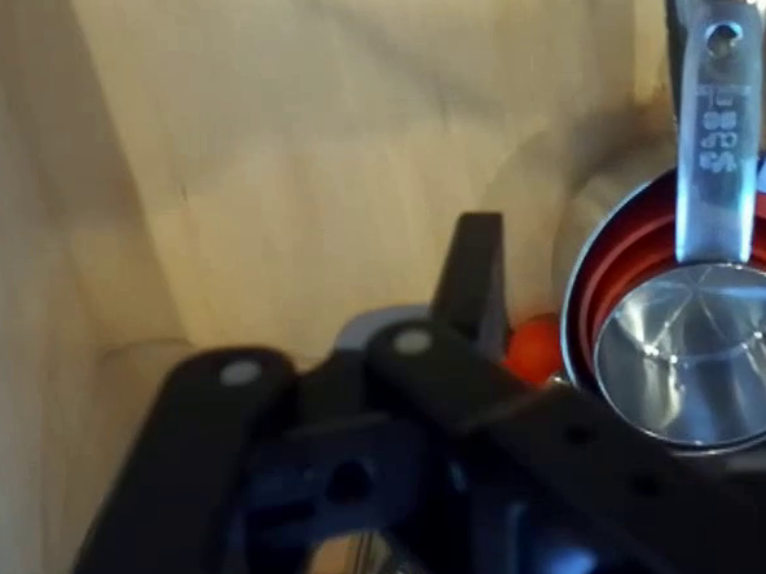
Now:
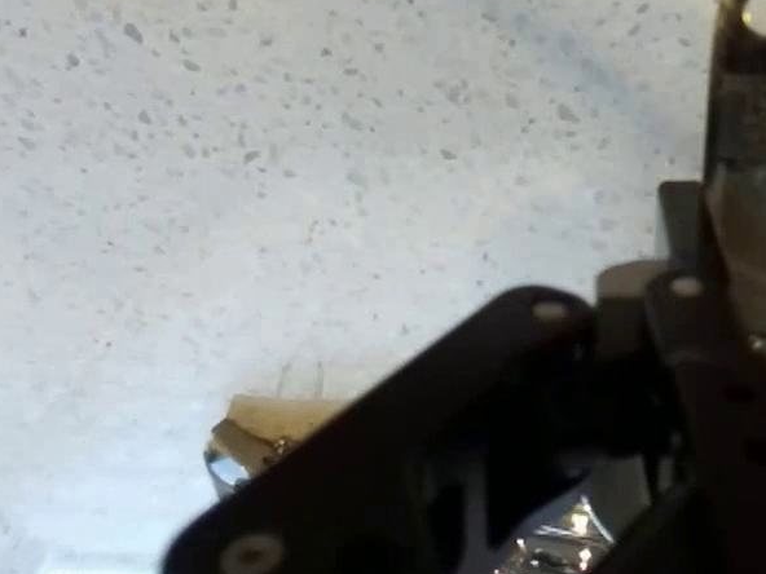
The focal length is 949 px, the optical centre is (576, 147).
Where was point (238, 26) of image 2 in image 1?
out of view
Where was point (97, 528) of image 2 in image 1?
out of view
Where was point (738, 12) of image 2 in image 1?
moved
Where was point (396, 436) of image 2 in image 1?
on the gripper
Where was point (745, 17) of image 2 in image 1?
moved
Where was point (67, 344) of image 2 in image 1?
out of view
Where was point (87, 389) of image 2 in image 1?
out of view
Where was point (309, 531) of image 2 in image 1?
on the gripper
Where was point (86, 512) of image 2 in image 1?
out of view
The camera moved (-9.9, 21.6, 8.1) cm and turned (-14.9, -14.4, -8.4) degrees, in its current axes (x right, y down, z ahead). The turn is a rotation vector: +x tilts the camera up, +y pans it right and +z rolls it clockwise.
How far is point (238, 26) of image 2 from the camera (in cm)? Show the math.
Match in image 1: out of view, so can't triangulate
Estimated depth ~ 21.5 cm
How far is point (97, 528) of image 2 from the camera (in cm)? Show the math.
Match in image 1: out of view, so can't triangulate
Estimated depth ~ 35.1 cm
